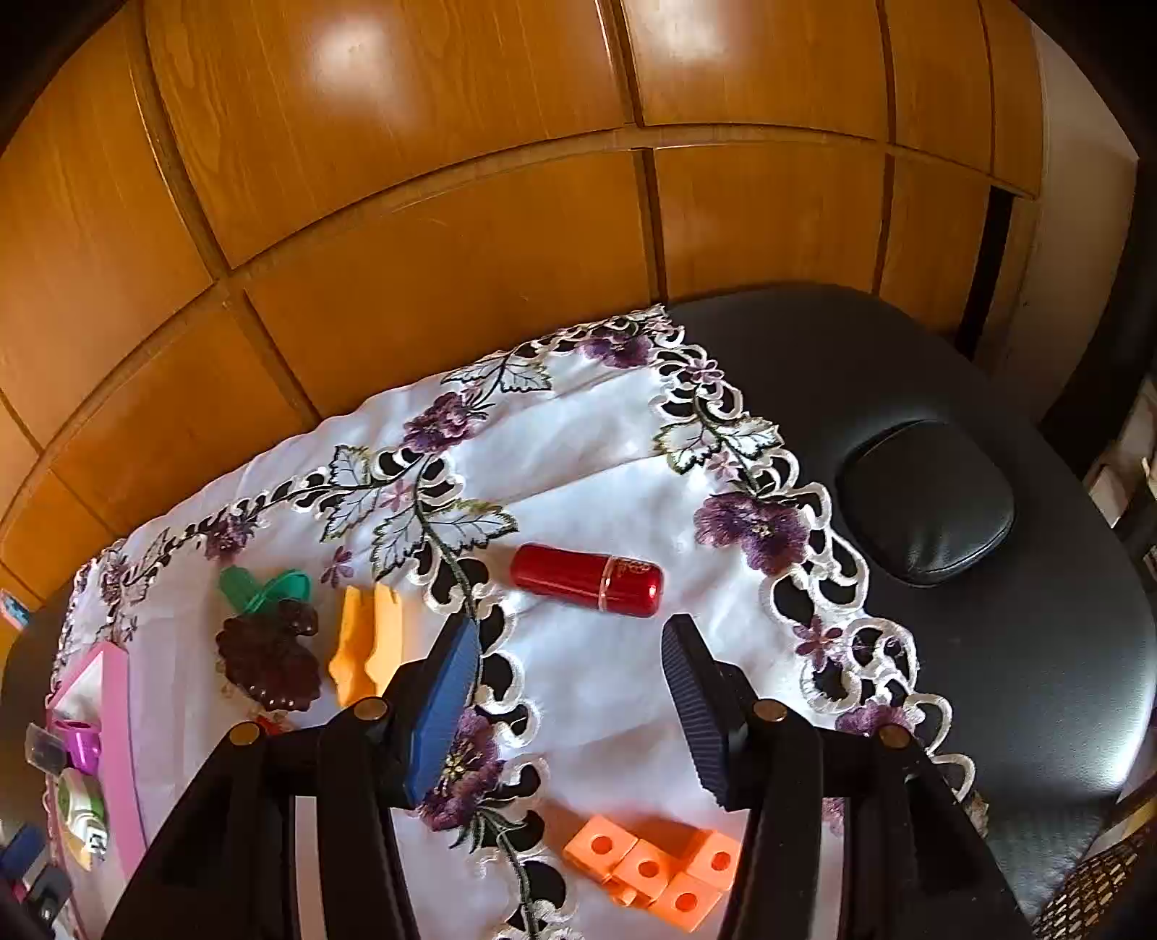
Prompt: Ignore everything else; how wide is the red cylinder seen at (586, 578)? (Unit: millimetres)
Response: About 25 millimetres.

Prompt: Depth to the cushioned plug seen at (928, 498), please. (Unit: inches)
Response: About 8.2 inches.

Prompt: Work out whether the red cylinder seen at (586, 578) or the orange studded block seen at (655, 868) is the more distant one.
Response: The red cylinder.

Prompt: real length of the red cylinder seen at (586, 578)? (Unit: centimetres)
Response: About 7.5 centimetres.

